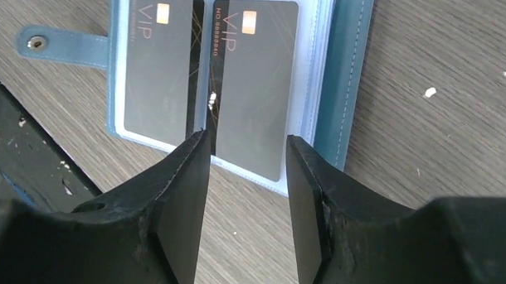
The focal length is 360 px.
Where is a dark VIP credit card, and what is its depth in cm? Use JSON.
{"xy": [255, 24], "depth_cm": 17.6}
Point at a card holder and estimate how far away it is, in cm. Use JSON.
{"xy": [289, 80], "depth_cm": 17.2}
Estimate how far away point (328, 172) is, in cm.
9.8
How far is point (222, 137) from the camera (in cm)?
19.5
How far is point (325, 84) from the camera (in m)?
0.17
